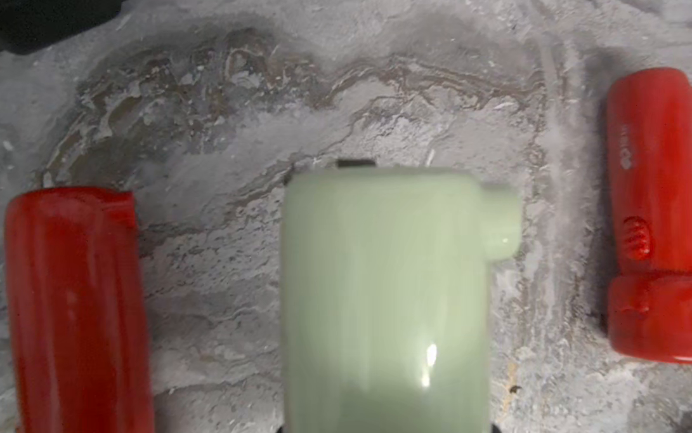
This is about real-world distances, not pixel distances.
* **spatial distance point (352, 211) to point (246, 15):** 0.149m
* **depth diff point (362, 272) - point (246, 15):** -0.119m
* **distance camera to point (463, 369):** 0.068m
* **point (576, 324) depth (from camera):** 0.194m
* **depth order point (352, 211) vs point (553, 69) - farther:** Point (553, 69)
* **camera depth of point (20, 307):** 0.140m
